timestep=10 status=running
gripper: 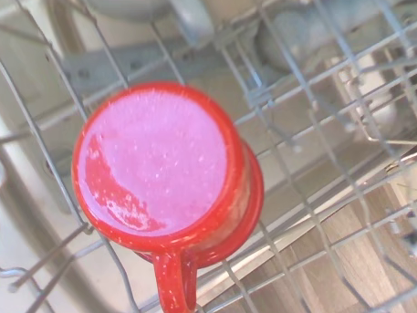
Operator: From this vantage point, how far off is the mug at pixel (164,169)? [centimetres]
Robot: 24.4 cm
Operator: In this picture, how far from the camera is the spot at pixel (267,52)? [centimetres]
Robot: 35.5 cm
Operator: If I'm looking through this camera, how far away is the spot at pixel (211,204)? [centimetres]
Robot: 23.8 cm
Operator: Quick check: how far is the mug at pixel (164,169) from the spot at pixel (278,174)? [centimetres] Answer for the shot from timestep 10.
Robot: 46.1 cm
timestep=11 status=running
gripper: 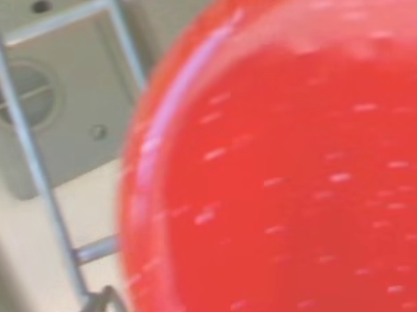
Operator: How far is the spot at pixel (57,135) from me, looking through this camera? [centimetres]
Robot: 44.7 cm
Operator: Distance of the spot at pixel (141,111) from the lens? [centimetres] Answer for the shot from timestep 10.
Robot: 25.2 cm
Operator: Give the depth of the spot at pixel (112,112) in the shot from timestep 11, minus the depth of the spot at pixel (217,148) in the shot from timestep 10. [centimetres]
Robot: 20.8 cm
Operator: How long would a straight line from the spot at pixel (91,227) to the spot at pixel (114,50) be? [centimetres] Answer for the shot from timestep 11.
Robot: 10.1 cm
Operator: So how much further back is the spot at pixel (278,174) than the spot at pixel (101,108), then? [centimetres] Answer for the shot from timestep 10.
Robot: 43.6 cm
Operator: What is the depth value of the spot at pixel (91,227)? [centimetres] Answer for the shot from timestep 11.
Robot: 46.9 cm
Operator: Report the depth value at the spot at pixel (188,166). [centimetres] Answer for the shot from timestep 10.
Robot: 24.3 cm
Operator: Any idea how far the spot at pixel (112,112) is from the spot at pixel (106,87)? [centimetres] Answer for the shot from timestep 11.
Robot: 1.4 cm
